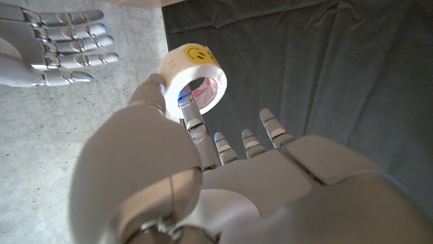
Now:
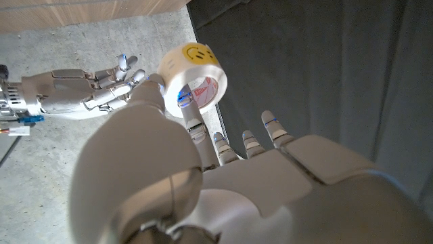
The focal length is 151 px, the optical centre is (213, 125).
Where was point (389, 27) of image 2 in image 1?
[310, 83]
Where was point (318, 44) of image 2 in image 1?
[267, 81]
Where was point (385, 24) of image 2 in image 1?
[308, 81]
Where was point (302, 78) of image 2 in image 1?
[253, 105]
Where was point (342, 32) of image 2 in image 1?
[283, 77]
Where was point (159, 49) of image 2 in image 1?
[124, 42]
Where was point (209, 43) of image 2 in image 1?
hidden
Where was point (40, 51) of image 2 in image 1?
out of view
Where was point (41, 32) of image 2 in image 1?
out of view
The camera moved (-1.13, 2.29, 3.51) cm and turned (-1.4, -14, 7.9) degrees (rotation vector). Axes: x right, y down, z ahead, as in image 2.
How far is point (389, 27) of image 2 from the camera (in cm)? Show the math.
Same point in image 1: (310, 83)
Lens distortion: small, but non-square pixels can throw off triangulation
Depth by eye ≈ 30.1 cm
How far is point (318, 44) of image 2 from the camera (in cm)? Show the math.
Same point in image 1: (267, 81)
Lens distortion: small, but non-square pixels can throw off triangulation
Depth by eye ≈ 40.9 cm
